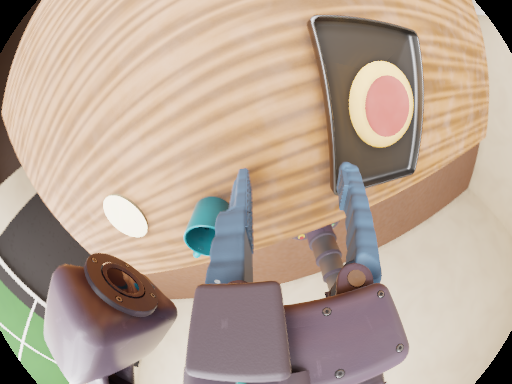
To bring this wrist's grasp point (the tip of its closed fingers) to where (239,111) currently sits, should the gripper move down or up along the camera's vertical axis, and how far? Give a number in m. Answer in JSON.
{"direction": "up", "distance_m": 0.073}

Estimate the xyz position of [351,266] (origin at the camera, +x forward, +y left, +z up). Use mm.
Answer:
(84, -55, -43)

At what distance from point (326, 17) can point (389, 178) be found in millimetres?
227

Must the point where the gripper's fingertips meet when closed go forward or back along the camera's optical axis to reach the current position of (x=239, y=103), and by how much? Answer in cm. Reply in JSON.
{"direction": "back", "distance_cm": 3.6}

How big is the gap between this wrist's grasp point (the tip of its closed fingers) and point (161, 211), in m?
0.155

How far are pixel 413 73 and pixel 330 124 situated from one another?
0.533 ft

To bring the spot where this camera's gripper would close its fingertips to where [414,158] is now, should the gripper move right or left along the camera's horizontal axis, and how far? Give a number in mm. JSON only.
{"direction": "right", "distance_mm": 255}

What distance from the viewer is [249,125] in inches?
7.16

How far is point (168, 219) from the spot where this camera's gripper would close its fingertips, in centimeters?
15.6

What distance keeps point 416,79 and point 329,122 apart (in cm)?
16.2

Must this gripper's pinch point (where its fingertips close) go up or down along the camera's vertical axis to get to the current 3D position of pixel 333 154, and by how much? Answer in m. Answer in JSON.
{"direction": "up", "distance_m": 0.030}

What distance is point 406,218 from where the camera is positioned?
1.491 meters

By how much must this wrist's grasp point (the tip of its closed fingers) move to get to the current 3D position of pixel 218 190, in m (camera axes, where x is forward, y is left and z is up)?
(0.026, 0.043, -0.011)

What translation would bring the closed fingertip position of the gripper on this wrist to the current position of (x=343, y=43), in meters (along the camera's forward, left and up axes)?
(-0.081, -0.100, 0.145)

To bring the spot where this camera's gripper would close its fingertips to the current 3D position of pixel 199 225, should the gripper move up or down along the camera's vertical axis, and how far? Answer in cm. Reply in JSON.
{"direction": "down", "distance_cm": 4.9}

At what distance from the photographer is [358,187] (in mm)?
138

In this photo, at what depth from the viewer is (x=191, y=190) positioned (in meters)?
0.227

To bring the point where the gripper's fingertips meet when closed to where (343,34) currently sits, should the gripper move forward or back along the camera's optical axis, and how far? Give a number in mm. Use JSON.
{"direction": "back", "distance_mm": 88}

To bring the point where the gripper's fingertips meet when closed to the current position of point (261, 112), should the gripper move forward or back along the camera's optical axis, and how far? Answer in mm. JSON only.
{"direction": "back", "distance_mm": 29}

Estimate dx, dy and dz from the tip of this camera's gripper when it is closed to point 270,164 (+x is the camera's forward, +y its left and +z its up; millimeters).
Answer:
(7, -24, 20)
